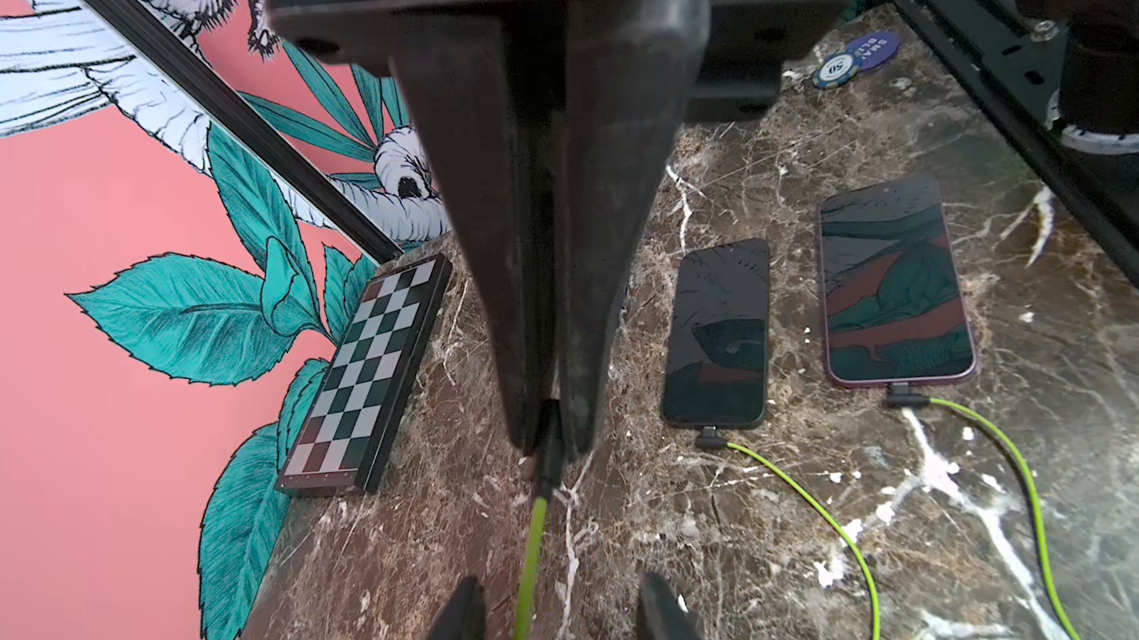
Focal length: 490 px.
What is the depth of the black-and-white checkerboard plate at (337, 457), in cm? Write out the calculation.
True span ≈ 28.4 cm
Edge pixels: (322, 493), (431, 258)
Span in the image = √((431 − 322)² + (493 − 258)²) = 259 px
Depth = focal length × true span ÷ span in the image = 490 × 28.4 ÷ 259 = 53.7 cm
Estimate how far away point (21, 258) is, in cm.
45.3
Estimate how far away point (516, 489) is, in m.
0.391
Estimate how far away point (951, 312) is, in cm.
28.3
